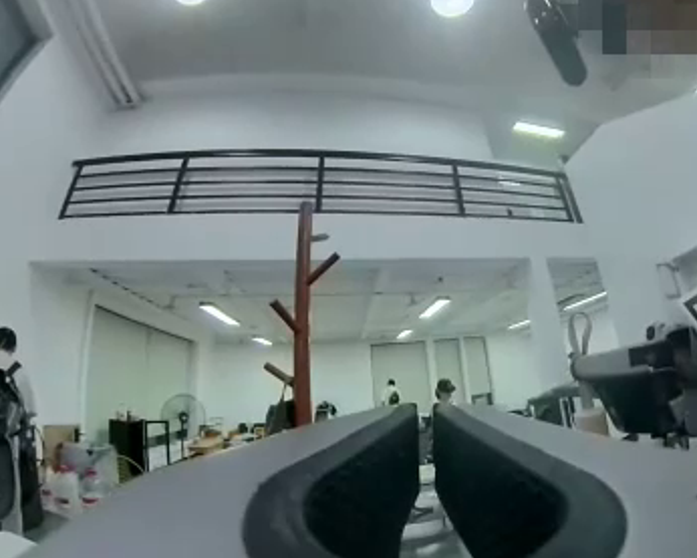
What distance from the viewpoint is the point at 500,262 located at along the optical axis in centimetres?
281.7

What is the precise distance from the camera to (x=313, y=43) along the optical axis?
383.1 centimetres

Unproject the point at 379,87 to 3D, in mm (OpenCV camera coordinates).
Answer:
(324, -2574, 3665)

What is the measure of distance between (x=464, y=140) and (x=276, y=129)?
236.8cm

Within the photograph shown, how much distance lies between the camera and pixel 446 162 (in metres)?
3.245

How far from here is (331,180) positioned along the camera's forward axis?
317.3 centimetres

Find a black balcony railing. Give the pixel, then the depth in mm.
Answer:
[321, 184], 3124 mm

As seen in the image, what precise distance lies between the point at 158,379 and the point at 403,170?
5.531 metres

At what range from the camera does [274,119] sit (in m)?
3.514

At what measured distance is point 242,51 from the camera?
3.732 meters

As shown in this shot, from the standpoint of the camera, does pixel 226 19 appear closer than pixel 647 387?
No

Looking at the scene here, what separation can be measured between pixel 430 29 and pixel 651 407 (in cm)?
496.9

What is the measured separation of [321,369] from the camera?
693.0 centimetres

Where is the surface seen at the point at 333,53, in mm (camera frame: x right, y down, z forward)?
(-356, -3184, 3769)

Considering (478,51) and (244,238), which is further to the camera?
(478,51)

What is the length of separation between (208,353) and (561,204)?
25.250 ft

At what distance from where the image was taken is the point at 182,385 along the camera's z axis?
613.2cm

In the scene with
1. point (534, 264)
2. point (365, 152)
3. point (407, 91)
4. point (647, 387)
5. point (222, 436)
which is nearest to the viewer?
point (647, 387)
